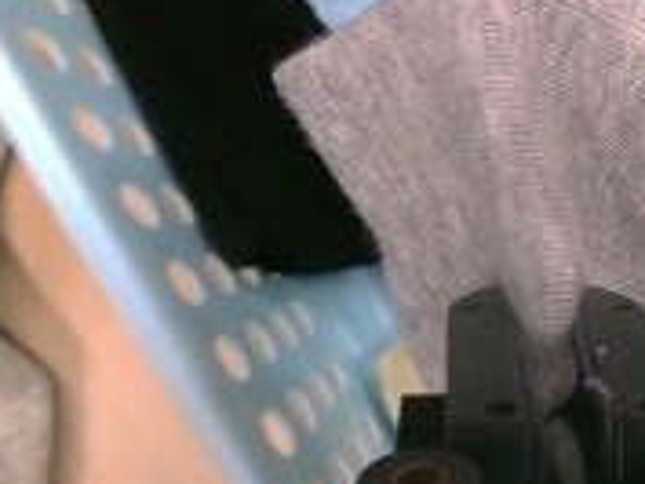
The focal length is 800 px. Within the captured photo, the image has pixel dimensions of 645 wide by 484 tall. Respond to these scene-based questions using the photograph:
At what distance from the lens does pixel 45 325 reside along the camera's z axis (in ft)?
0.725

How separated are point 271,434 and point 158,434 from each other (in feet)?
0.295

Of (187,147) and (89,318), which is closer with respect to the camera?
(187,147)

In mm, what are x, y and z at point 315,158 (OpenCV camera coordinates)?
(-1, -19, 188)

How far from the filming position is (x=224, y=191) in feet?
0.543

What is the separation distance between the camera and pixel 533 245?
0.104 metres

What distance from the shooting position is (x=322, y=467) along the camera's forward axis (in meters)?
0.146

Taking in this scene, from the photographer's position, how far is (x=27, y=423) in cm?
21.6

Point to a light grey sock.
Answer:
(573,143)

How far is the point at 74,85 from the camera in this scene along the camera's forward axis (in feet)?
0.480

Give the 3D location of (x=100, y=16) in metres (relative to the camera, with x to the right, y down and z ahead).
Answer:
(-0.042, -0.044, 0.170)

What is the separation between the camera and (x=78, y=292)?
219mm

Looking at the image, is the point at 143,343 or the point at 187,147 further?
the point at 187,147

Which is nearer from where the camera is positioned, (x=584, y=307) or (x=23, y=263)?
(x=584, y=307)

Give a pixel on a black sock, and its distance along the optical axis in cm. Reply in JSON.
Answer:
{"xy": [245, 49], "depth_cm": 18.5}

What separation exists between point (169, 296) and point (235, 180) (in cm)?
4.4

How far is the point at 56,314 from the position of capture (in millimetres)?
220

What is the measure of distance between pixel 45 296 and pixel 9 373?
0.070 feet
